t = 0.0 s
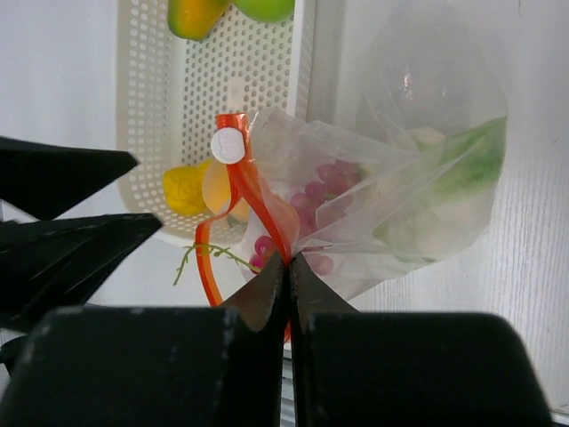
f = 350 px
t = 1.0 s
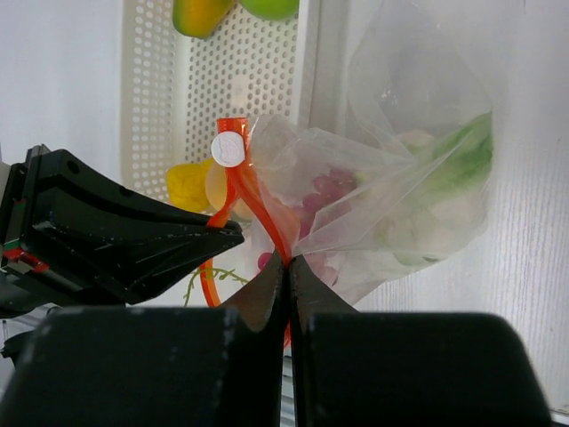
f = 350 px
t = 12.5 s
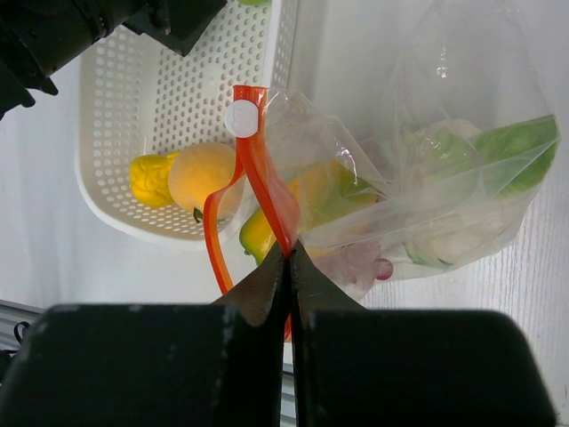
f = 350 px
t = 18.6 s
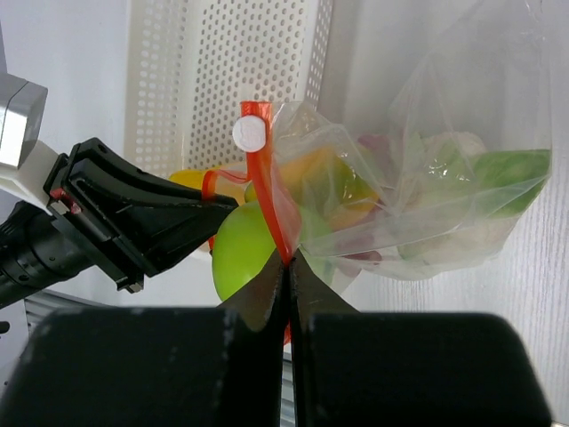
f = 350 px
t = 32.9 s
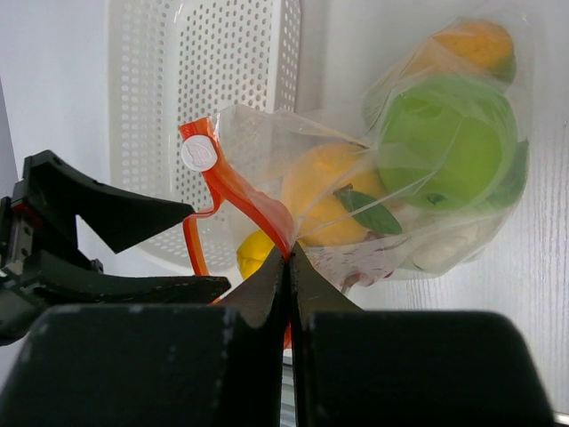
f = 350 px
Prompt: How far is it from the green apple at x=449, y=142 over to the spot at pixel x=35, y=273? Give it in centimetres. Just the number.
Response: 30.9

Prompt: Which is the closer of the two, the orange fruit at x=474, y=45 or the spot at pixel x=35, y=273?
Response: spot at pixel x=35, y=273

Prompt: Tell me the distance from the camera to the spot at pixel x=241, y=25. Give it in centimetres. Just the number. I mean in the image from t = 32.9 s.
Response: 40.1

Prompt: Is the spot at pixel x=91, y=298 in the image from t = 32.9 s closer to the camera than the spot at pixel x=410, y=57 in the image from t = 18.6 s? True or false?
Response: True.

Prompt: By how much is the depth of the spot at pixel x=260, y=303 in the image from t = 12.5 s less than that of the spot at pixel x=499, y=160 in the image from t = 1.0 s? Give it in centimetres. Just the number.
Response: 24.4

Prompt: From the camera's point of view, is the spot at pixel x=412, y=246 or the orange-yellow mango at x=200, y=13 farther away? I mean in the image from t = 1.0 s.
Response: orange-yellow mango at x=200, y=13

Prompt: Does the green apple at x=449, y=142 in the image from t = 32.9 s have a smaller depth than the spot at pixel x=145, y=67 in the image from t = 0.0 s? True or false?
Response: True.

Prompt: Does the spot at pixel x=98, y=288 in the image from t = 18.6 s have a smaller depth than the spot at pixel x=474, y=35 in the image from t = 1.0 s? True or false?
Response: False.

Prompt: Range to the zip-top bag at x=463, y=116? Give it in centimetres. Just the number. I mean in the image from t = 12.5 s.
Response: 31.1

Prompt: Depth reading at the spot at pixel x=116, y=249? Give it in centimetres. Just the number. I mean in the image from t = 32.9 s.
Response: 30.7

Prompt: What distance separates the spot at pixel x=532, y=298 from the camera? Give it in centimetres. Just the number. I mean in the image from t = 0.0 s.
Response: 32.7

